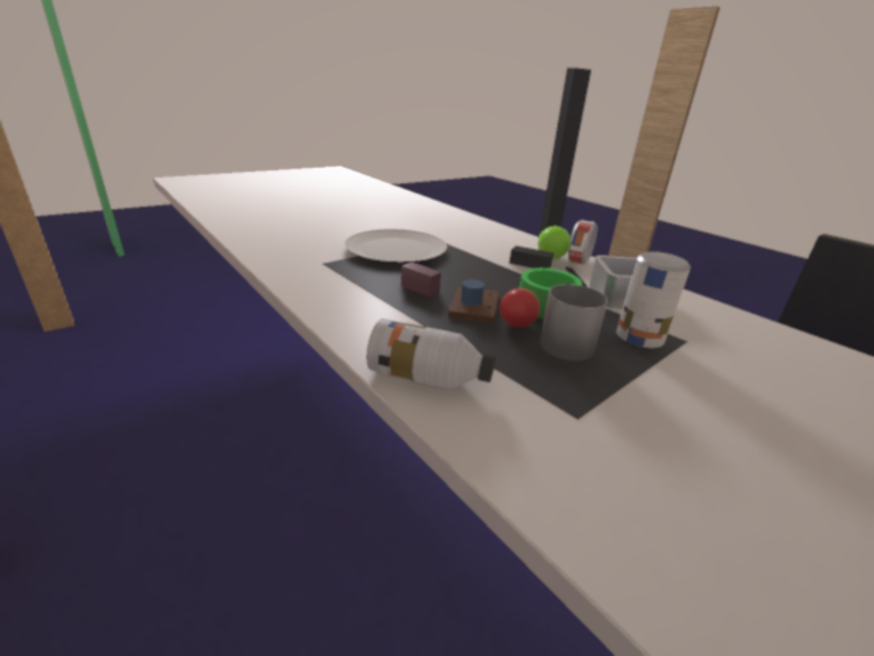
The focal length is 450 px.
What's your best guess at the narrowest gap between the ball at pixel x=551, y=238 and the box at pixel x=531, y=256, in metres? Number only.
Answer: 0.016
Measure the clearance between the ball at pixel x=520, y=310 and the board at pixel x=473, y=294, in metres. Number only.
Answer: 0.010
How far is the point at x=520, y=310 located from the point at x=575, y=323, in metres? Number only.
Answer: 0.087
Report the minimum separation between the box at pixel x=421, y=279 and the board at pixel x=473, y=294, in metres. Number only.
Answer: 0.028
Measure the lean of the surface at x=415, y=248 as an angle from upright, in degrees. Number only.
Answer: 89
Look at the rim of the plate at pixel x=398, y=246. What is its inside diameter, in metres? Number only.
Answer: 0.202
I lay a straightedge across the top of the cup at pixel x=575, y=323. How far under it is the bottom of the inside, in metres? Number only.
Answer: 0.075
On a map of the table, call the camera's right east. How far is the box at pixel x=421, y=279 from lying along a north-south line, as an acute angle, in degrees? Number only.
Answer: 54
